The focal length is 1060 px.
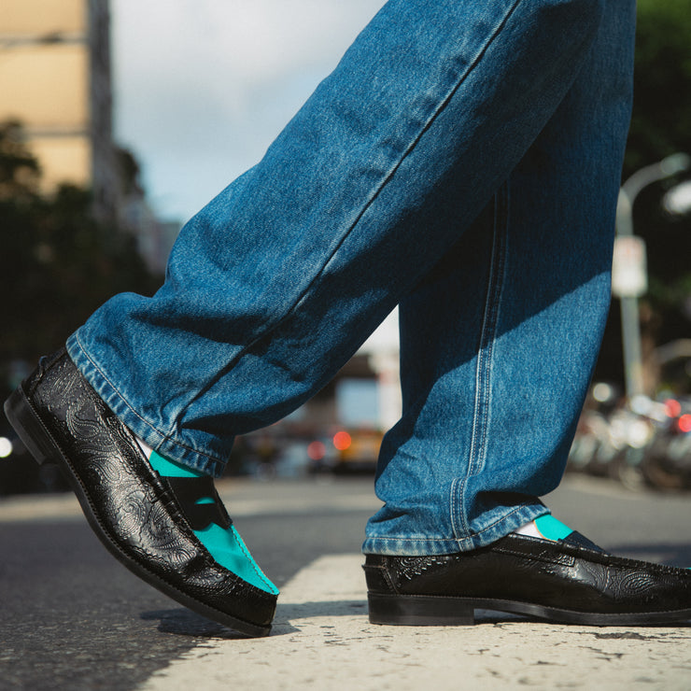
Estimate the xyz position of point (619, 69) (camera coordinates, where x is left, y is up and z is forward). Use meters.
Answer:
(-0.44, 0.45, 1.71)

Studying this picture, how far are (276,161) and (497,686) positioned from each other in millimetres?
760

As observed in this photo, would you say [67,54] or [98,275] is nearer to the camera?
[98,275]

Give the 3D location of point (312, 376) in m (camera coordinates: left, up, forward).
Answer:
(0.05, -0.04, 1.46)

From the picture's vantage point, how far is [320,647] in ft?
4.46

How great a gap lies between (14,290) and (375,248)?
14675 millimetres

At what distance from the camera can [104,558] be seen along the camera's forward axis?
3059 millimetres

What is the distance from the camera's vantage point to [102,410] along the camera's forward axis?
1450mm

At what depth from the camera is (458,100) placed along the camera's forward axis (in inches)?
55.3

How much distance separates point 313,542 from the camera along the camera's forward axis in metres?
3.58

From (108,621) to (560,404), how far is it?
787 millimetres

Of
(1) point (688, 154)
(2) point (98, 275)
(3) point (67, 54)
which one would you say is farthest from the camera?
(3) point (67, 54)

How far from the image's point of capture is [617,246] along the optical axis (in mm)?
20109

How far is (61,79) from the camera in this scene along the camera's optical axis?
31047 millimetres

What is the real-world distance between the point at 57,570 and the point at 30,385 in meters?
1.36

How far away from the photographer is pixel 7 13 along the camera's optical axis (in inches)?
1194

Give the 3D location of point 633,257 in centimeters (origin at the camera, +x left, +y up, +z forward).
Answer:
(-503, 154, 1848)

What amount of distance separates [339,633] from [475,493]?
0.28 m

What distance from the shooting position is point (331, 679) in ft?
3.76

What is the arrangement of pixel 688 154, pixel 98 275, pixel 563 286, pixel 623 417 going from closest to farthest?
pixel 563 286, pixel 623 417, pixel 98 275, pixel 688 154

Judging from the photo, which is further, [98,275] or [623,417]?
[98,275]

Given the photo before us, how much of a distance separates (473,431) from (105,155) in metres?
37.2
